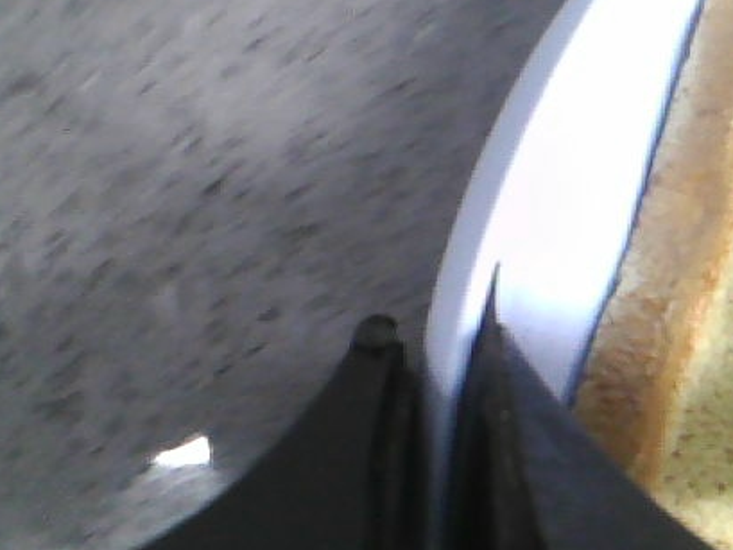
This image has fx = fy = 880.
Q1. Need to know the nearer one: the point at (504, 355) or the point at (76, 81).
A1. point at (504, 355)

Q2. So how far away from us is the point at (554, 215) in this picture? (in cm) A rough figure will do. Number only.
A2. 14

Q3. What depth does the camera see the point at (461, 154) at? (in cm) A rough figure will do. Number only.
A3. 19

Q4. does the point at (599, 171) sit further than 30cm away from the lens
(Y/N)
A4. N

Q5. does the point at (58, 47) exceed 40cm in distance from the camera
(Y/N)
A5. N

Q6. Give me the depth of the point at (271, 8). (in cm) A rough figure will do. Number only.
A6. 17

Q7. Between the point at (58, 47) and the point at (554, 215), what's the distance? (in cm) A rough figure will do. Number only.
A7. 9

